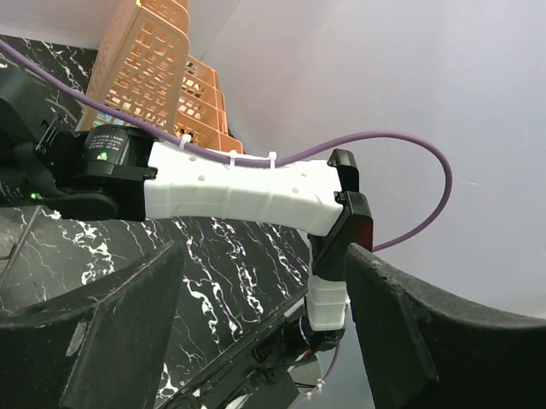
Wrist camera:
Q: Along the viewing direction, how far away is pixel (131, 15)? Reply in plain English.
A: It's roughly 0.450 m from the lens.
Q: Calculate the distance from pixel (444, 244) to pixel (15, 239). Reply in plain English.
A: Approximately 0.767 m.
Q: Checking: how far is pixel (66, 36) from my camera right now? Reply in plain English.
A: 0.703 m, roughly.
Q: For this image, determine the depth of pixel (147, 177). Reply in plain English.
A: That's 0.272 m.
Q: If I'm looking through this camera, how far away is pixel (444, 244)? Reply in plain English.
A: Pixel (444, 244) sits about 0.710 m away.
Q: What's the distance to pixel (339, 28) from the camera position? Reply in plain English.
A: Close to 0.766 m.
Q: between pixel (425, 241) and pixel (15, 239) which is further from camera
Reply in plain English.
A: Pixel (425, 241) is the more distant one.
